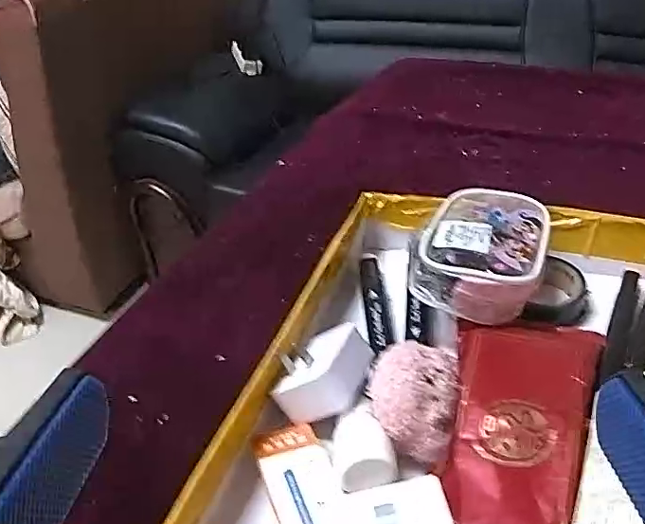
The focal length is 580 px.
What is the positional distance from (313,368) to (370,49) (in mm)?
1449

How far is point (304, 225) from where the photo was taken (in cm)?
45.4

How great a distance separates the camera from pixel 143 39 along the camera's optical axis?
1415 mm

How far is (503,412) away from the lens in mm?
252

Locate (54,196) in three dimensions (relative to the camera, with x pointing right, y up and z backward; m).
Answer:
(-0.682, 0.152, -1.362)

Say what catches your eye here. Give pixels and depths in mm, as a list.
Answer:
- gold-edged tray [205,462]: 230 mm
- red packet [517,448]: 236 mm
- pink fluffy ball [418,410]: 248 mm
- white plug adapter [323,372]: 264 mm
- small white bottle [366,448]: 241 mm
- black sofa [508,22]: 1429 mm

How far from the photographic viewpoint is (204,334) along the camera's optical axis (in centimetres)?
35.4

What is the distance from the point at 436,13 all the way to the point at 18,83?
111.8 cm

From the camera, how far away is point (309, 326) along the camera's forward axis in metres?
0.326

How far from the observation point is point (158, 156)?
54.31 inches

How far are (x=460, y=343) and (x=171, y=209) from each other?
1.249 m

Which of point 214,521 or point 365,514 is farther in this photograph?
point 214,521

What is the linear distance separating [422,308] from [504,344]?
6.2 centimetres

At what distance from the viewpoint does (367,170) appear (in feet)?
1.718

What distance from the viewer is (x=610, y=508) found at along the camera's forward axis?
0.608ft

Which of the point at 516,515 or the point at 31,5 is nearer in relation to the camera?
the point at 516,515

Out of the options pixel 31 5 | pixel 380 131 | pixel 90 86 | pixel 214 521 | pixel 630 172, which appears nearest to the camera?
pixel 214 521

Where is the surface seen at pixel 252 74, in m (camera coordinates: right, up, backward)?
(-0.210, 0.546, -1.639)
